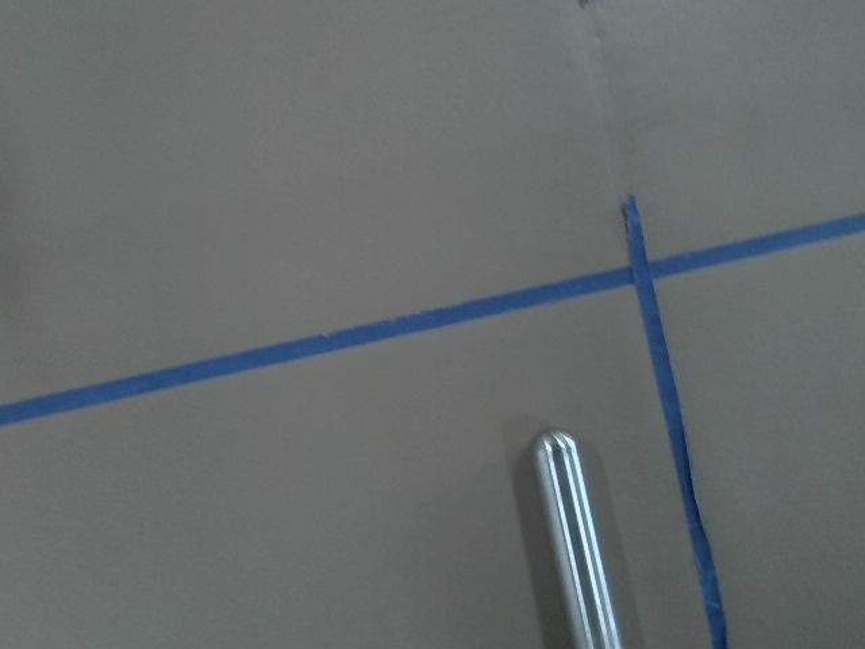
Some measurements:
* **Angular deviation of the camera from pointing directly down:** 6 degrees
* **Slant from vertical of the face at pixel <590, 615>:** 84 degrees
